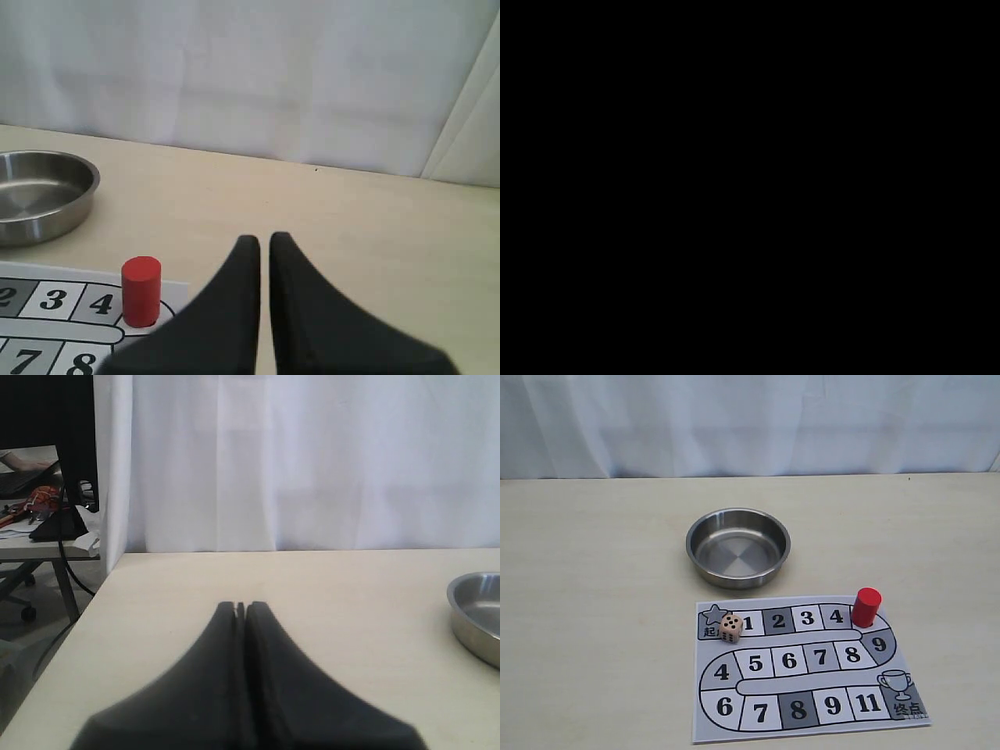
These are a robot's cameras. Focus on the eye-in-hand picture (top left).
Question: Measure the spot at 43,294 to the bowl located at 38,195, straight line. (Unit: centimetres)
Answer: 19.1 cm

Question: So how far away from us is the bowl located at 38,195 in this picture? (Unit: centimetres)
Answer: 51.7 cm

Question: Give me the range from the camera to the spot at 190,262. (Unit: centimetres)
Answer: 43.8 cm

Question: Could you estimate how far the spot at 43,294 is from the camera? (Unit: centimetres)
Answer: 36.8 cm

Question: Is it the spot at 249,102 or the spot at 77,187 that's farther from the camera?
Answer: the spot at 249,102

